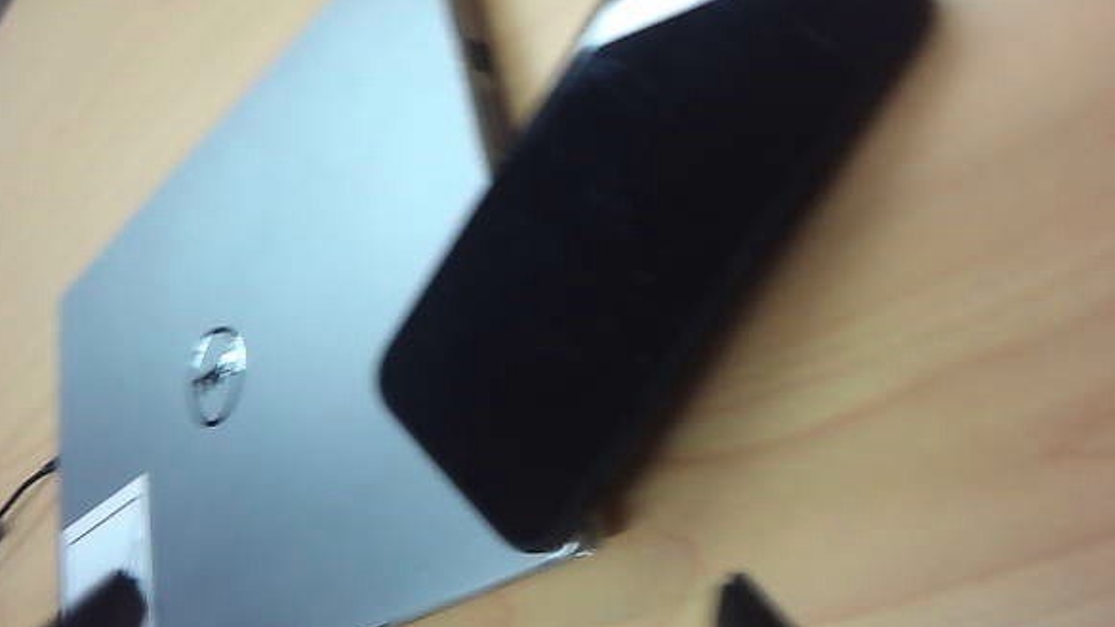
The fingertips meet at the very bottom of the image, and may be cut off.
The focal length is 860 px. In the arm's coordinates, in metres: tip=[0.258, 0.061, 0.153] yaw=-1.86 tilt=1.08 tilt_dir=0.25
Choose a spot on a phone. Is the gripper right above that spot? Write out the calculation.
Phone: pixel (723, 79)
Where the gripper would land: (889, 586)
Offset right in the image: about -0.021 m
Offset up in the image: about 0.118 m
Image right, in the arm's axes = (cos(yaw), sin(yaw)) = (cos(-1.86), sin(-1.86)) = (-0.285, -0.958)
Image up, in the arm's axes = (-sin(yaw), cos(yaw)) = (0.958, -0.285)
Move = offset right * image right + offset up * image up = -0.021 * (-0.285, -0.958) + 0.118 * (0.958, -0.285) = (0.119, -0.014) m
Target = tip + move = (0.258, 0.061) + (0.119, -0.014) = (0.377, 0.047) m
Length of the move = sqrt(0.119^2 + (-0.014)^2) = 0.120 m
Lined up (within 0.02 m)? 0.120 >= 0.02, so no
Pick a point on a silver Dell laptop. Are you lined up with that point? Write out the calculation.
Silver Dell laptop: pixel (241, 471)
Where the gripper would land: (889, 586)
Offset right in the image: about -0.229 m
Offset up in the image: about 0.029 m
Image right, in the arm's axes = (cos(yaw), sin(yaw)) = (cos(-1.86), sin(-1.86)) = (-0.285, -0.958)
Image up, in the arm's axes = (-sin(yaw), cos(yaw)) = (0.958, -0.285)
Move = offset right * image right + offset up * image up = -0.229 * (-0.285, -0.958) + 0.029 * (0.958, -0.285) = (0.093, 0.211) m
Target = tip + move = (0.258, 0.061) + (0.093, 0.211) = (0.351, 0.272) m
Length of the move = sqrt(0.093^2 + 0.211^2) = 0.231 m
Lined up (within 0.02 m)? 0.231 >= 0.02, so no
